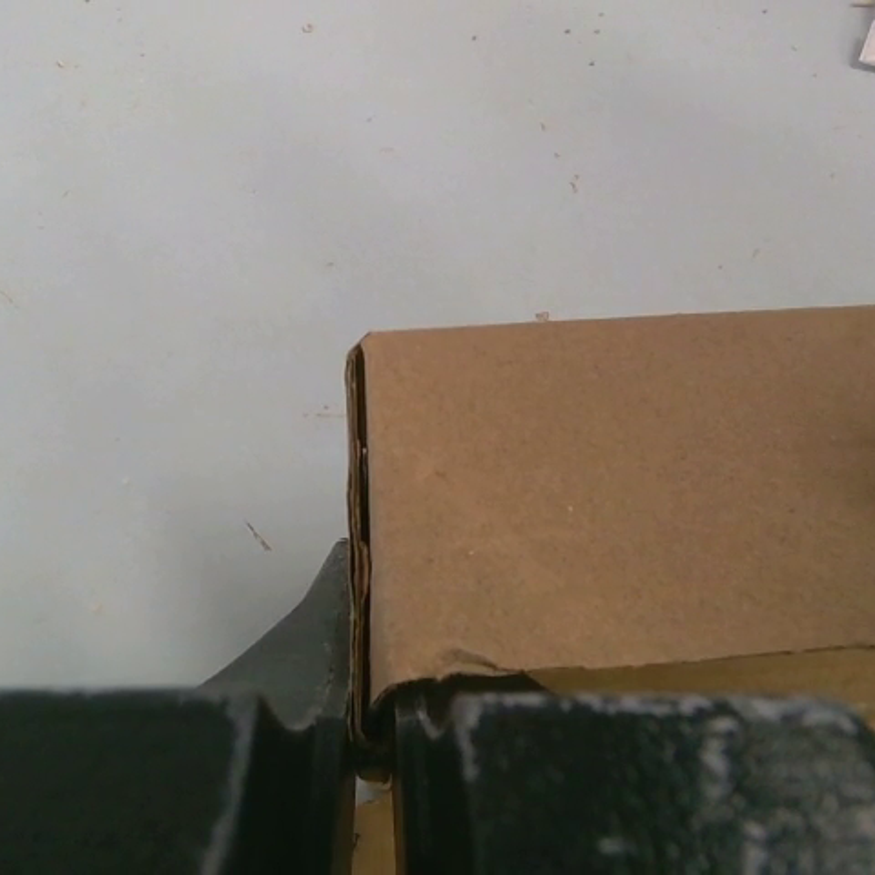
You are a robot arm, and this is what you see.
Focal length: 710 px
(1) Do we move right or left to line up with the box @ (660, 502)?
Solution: Right
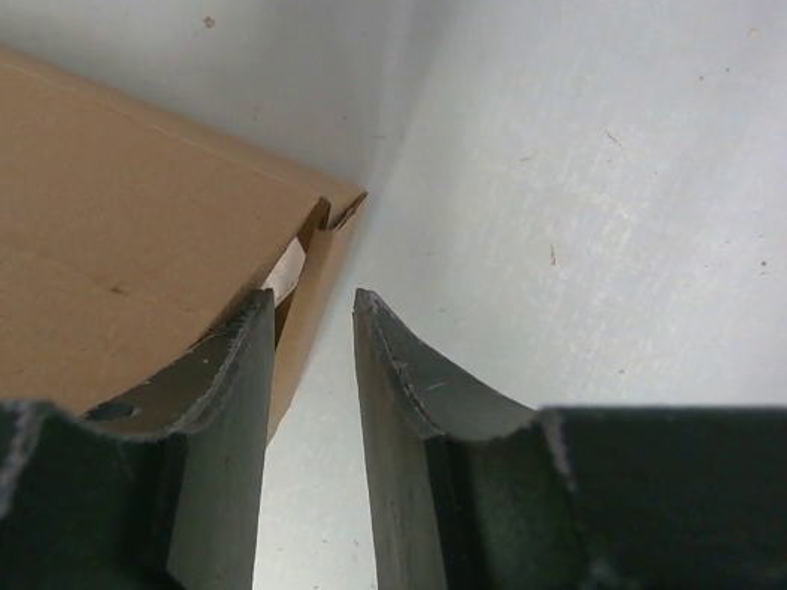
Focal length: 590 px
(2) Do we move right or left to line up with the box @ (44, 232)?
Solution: Left
